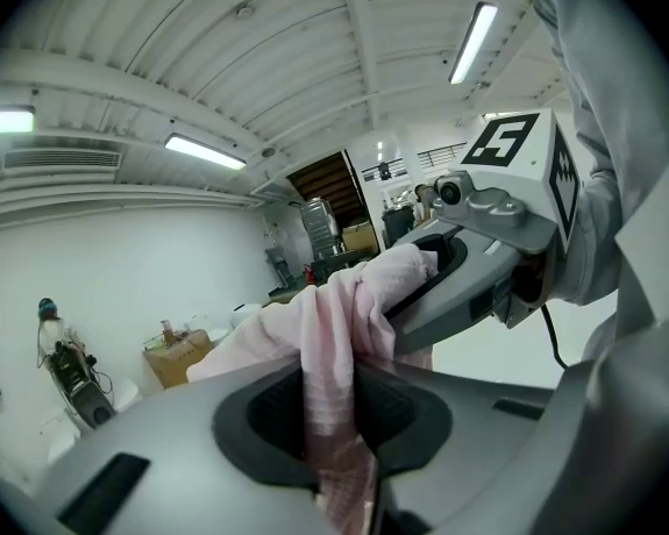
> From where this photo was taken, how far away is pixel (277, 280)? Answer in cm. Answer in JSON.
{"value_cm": 443}
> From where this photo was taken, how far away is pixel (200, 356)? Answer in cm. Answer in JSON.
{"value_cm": 144}
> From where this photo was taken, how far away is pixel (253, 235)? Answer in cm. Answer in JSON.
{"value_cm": 394}
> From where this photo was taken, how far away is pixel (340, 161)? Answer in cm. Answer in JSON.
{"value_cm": 333}
